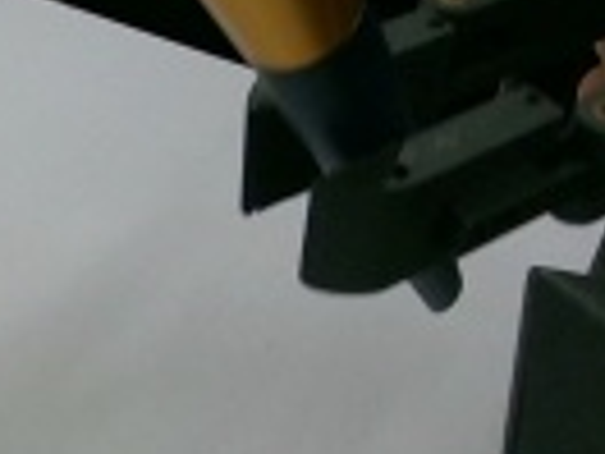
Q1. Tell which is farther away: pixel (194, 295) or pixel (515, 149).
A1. Pixel (194, 295)

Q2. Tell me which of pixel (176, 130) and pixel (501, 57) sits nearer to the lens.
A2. Pixel (501, 57)

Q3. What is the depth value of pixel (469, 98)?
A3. 20.2 cm

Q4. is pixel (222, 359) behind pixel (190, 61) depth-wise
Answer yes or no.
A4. No

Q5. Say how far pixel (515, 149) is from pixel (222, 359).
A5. 20.7 cm

